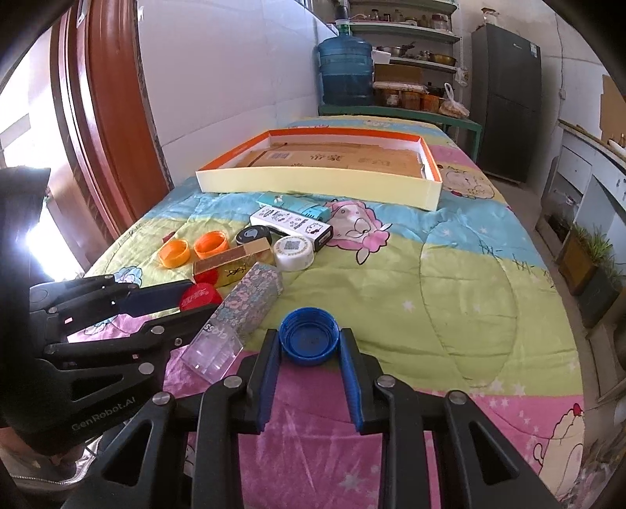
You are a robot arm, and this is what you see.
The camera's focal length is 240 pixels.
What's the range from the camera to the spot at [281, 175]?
0.246 m
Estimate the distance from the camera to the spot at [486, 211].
0.220 m
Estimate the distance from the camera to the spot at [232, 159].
0.342 m
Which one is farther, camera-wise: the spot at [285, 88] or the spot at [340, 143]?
The spot at [285, 88]
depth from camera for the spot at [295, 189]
0.255 m
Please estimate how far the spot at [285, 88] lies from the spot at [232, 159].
0.521 m
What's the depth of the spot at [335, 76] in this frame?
0.879 m
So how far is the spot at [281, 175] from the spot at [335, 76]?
1.078 m
